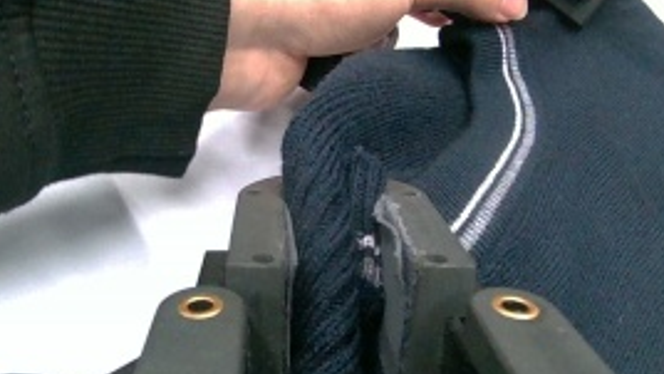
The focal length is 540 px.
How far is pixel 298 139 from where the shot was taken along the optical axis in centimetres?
12.7

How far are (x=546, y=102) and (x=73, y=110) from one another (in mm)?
176

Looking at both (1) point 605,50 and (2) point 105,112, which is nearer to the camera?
(2) point 105,112

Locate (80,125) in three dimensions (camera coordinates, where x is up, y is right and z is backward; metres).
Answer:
(0.016, -0.066, -0.137)

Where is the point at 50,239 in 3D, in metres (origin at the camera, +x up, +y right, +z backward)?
(-0.019, -0.103, -0.187)

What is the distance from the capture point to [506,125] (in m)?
0.206

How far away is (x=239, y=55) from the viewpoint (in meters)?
0.173

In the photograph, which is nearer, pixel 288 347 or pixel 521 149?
pixel 288 347

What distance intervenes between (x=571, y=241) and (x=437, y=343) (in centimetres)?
12.0

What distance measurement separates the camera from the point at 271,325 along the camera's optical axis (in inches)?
3.15

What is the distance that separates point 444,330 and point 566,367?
2.3 cm

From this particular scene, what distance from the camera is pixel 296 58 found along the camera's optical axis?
19.3 cm

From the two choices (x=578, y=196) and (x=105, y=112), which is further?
(x=578, y=196)

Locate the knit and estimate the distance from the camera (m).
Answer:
[330,179], 0.116 m

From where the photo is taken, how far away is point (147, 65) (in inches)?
5.64

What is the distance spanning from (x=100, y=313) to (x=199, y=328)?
121mm

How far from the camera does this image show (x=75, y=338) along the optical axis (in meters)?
0.160

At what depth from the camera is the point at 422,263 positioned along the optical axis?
0.267ft
